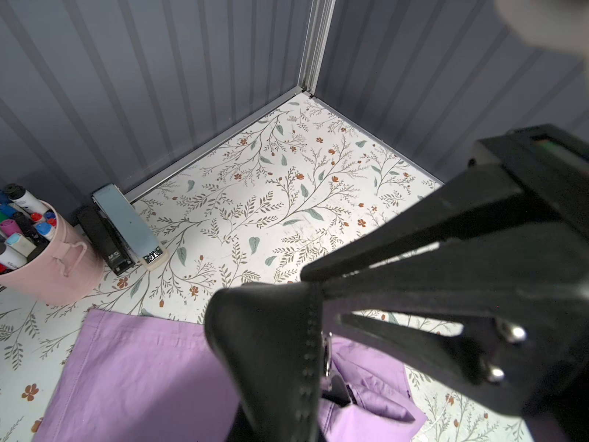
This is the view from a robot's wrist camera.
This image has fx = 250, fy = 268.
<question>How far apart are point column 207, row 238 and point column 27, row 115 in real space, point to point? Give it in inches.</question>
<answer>10.4 in</answer>
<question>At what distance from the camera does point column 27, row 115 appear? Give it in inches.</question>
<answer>10.7 in</answer>
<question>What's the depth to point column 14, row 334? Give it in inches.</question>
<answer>11.7 in</answer>
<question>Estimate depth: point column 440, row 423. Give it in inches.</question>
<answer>13.7 in</answer>
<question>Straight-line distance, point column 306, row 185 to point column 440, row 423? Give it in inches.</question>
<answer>15.7 in</answer>
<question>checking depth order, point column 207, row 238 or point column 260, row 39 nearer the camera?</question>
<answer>point column 207, row 238</answer>
